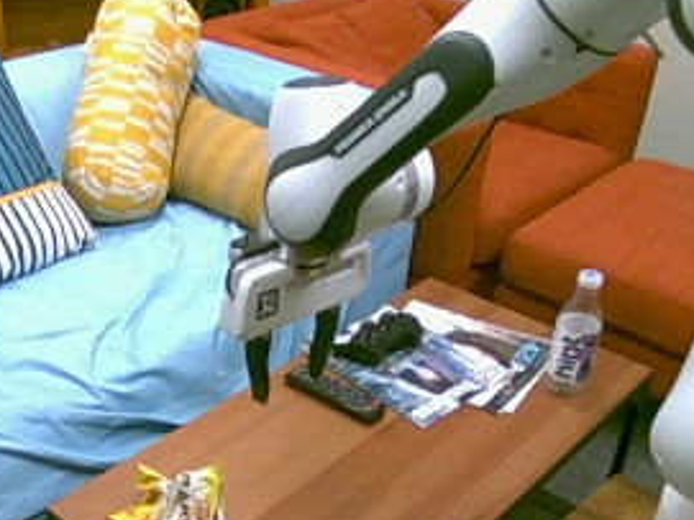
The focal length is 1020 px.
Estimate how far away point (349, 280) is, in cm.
113.6
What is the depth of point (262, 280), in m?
1.033
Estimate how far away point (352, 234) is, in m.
0.910
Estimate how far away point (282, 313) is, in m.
1.078
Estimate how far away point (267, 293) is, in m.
1.051
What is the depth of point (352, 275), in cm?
113.6
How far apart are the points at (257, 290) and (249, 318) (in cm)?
3.1
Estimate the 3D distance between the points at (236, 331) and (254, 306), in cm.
3.3
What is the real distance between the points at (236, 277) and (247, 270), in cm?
1.4
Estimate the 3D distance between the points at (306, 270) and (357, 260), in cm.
9.3
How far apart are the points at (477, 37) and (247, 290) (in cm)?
35.0
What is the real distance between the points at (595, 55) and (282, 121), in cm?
31.7
